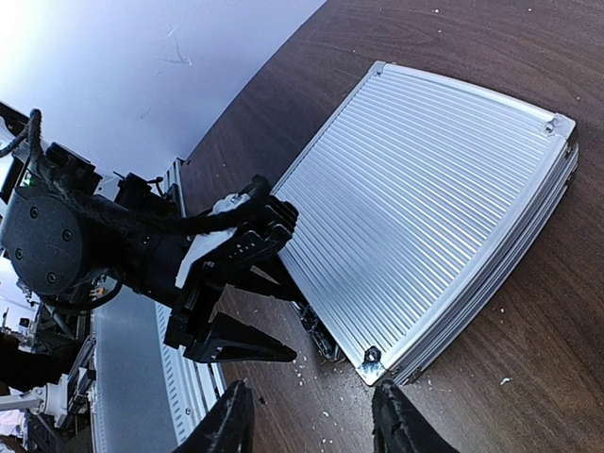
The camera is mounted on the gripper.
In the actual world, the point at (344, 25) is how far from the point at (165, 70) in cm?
39.9
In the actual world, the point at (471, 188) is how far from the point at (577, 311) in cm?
11.3
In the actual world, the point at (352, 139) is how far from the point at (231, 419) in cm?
23.7
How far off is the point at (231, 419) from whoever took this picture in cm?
7.0
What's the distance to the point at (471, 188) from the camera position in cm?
17.6
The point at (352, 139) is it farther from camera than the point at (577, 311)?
Yes.
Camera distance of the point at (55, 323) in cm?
256.7
